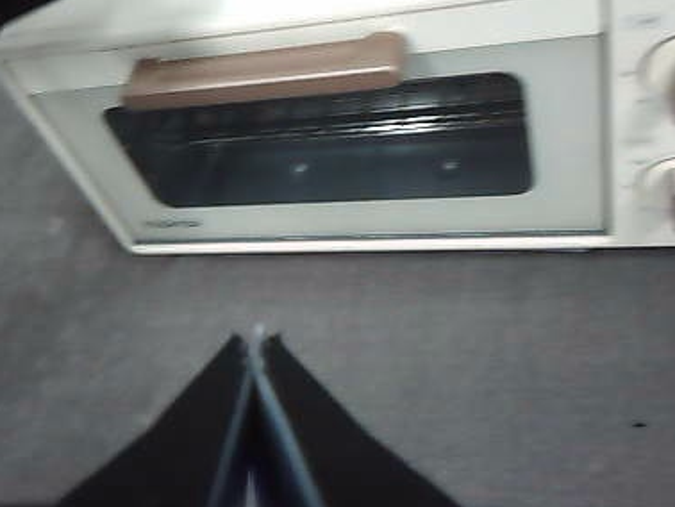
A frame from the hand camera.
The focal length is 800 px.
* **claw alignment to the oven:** 57 millimeters right, then 10 millimeters up.
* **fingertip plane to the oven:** 238 millimeters.
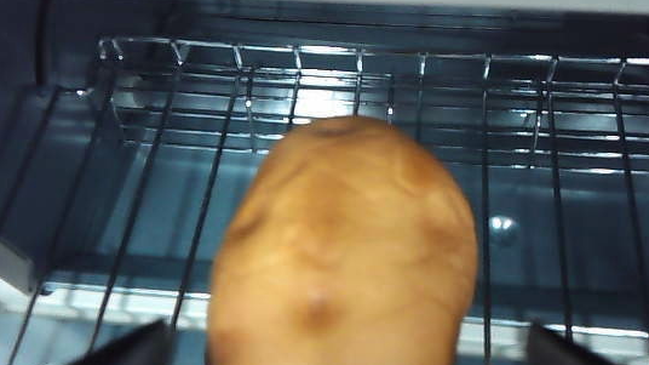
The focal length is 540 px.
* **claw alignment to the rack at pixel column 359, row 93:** 2 millimeters right, then 36 millimeters up.
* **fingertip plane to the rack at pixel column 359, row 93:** 158 millimeters.
